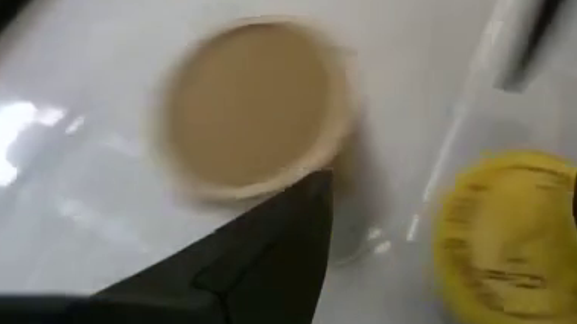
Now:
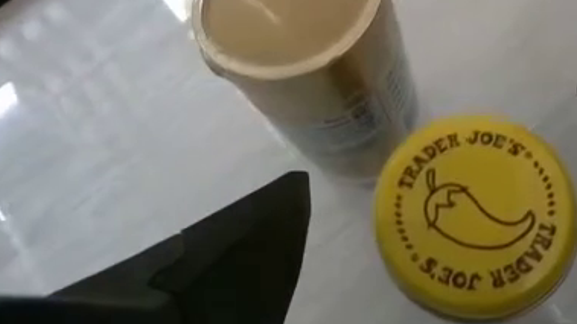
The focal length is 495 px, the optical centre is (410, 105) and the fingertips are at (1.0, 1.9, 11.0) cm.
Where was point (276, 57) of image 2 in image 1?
[257, 172]
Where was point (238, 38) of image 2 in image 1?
[212, 162]
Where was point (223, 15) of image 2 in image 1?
[188, 140]
